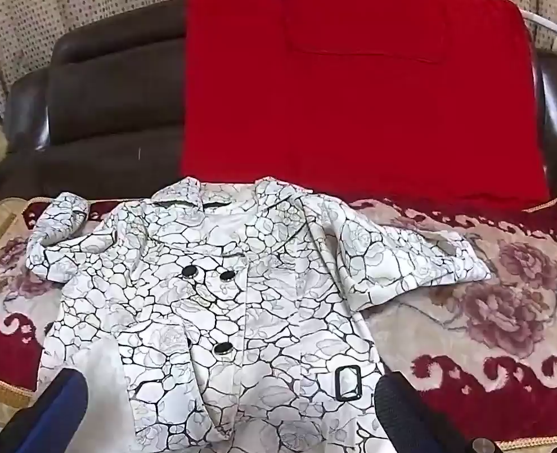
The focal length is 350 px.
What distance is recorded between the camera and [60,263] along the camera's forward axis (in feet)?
1.53

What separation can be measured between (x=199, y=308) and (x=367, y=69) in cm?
63.8

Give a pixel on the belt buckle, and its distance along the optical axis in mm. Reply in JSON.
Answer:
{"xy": [347, 382], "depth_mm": 348}

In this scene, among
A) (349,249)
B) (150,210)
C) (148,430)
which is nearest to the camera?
(148,430)

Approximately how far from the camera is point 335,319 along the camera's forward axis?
0.41m

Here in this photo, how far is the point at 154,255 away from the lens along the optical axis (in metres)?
0.52

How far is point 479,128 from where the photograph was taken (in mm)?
702

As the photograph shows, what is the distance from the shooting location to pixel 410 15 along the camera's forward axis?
27.23 inches

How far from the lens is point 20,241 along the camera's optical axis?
2.026 ft

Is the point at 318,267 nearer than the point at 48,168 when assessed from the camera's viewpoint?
Yes

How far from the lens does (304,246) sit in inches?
19.93

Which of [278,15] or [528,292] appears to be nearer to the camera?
[528,292]

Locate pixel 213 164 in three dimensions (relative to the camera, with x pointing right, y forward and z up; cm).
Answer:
(-14.4, 77.5, 14.3)

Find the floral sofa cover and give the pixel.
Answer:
(531, 289)

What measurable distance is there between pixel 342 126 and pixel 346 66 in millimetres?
149

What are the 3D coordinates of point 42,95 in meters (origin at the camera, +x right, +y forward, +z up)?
(-0.730, 0.878, 0.448)

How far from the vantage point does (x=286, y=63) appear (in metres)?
0.77

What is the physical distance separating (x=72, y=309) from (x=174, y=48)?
692 millimetres

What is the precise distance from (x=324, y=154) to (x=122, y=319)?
546mm
